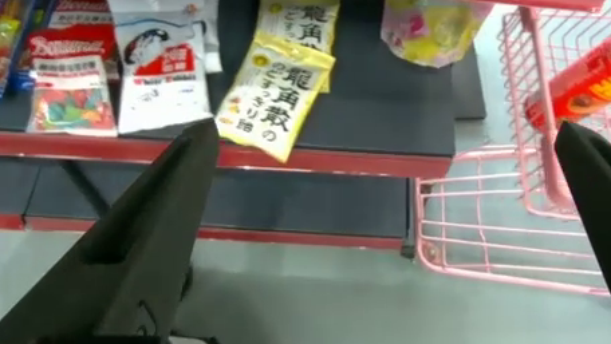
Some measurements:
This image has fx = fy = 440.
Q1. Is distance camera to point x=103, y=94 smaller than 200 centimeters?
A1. Yes

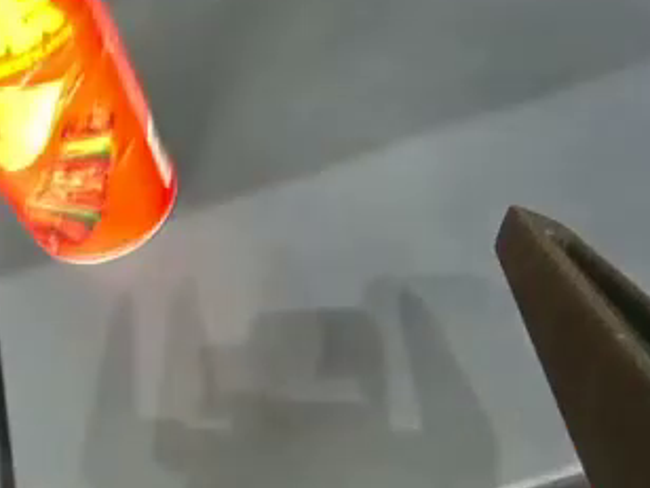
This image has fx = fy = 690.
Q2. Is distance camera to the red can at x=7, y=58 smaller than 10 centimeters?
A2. No

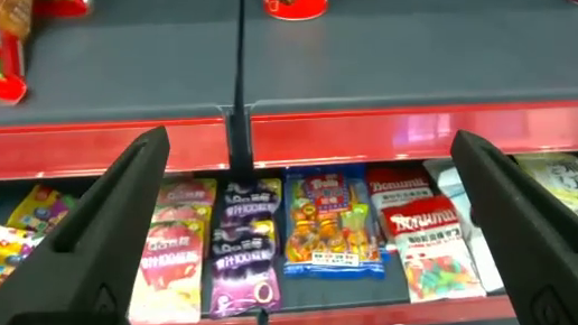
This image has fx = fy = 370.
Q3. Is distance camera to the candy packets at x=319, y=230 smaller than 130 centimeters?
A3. Yes

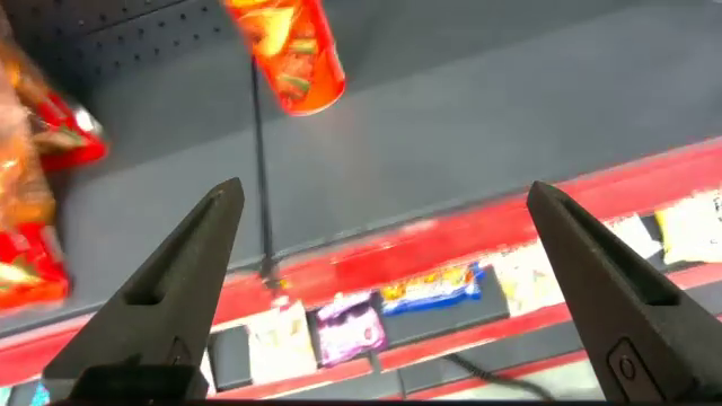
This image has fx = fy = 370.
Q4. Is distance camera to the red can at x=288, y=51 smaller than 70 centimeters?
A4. Yes

